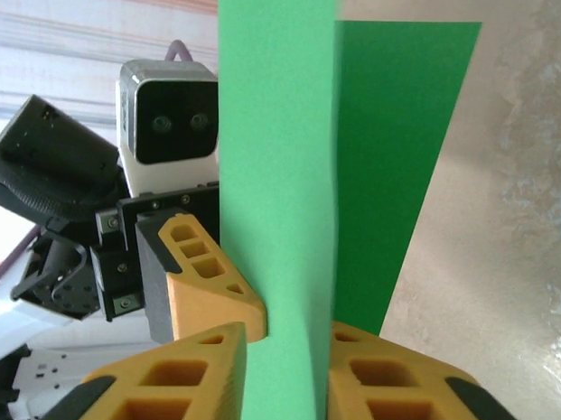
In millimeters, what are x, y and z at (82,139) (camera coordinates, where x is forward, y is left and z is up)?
(218, 123, 44)

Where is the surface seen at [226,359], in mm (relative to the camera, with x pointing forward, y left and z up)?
(70, 11, -30)

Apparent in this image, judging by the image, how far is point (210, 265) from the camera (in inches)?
5.59

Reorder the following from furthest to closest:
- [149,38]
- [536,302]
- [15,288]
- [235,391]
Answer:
[149,38], [15,288], [536,302], [235,391]

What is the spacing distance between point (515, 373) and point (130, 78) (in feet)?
0.81

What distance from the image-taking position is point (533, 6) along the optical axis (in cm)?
19.3

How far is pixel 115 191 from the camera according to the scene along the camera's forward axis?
23.1cm

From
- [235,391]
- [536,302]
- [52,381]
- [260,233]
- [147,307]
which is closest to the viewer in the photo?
[235,391]

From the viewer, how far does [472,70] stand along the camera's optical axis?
0.757 ft

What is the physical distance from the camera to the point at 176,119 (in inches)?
6.35

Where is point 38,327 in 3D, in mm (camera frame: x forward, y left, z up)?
(285, 197, -95)

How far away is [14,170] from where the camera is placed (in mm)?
198

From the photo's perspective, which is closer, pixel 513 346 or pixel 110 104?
pixel 513 346

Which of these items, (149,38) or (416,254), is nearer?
(416,254)

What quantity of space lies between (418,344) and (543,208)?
138mm

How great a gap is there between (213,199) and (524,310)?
0.585 feet

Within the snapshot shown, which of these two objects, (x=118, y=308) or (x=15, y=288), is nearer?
(x=118, y=308)

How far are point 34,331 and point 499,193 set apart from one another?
14.10 inches

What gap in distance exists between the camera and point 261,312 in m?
0.12

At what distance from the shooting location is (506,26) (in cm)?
20.8

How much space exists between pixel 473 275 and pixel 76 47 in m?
0.67

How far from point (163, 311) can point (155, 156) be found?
71 mm

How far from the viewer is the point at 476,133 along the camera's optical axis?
226 mm
